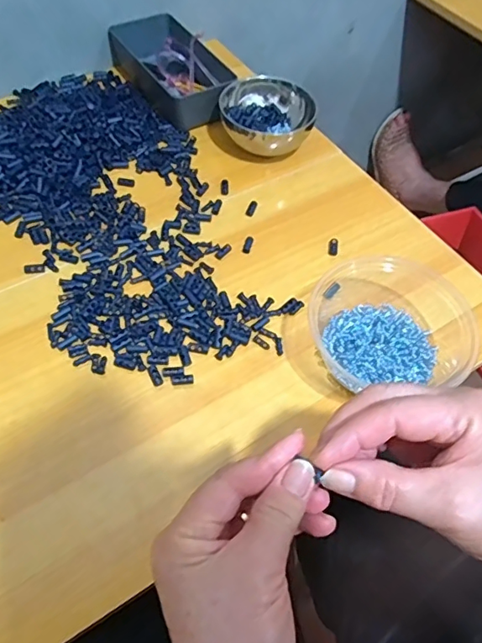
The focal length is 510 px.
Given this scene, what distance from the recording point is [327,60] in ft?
2.98

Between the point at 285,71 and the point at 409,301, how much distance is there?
1.796ft

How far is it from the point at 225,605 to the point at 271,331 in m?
0.27

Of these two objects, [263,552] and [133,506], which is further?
[133,506]

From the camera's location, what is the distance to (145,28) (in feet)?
2.23

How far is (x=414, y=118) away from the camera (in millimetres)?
1379

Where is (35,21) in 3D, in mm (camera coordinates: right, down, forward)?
(-244, -356, 610)

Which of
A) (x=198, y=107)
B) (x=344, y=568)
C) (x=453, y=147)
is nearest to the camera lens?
(x=344, y=568)

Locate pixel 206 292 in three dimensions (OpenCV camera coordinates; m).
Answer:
(-0.033, -0.027, 0.493)

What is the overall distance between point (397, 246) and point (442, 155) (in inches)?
41.03

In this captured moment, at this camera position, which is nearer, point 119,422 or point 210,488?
point 210,488

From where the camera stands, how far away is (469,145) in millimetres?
1379

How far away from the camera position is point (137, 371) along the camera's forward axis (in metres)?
0.44

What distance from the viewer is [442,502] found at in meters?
0.25

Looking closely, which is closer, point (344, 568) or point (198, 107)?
point (344, 568)

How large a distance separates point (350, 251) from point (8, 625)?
432 mm

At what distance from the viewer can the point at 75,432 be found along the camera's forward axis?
1.337 ft

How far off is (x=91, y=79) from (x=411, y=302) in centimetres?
49.7

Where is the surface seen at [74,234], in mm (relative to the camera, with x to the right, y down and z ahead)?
(-170, -89, 524)

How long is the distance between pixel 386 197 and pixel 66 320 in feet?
1.23

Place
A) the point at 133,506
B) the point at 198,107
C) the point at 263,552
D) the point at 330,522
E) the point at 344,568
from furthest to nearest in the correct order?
the point at 198,107, the point at 344,568, the point at 133,506, the point at 330,522, the point at 263,552

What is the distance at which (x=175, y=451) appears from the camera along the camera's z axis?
40.4 cm

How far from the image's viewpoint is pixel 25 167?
1.802 feet
